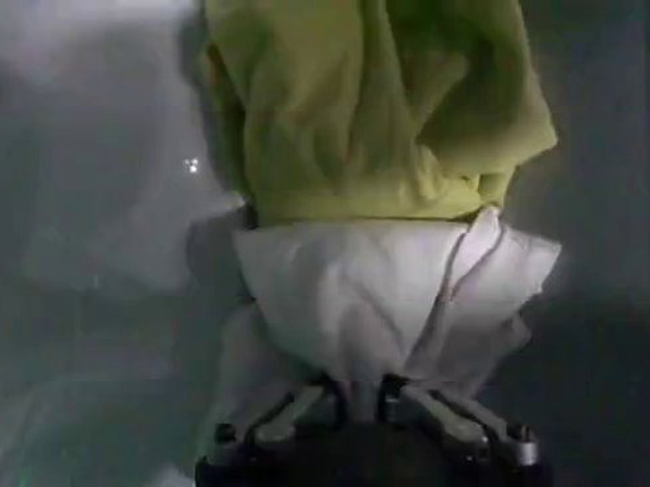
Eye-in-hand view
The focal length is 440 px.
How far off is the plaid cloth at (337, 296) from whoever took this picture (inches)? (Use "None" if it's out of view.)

None

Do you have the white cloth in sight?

Yep.

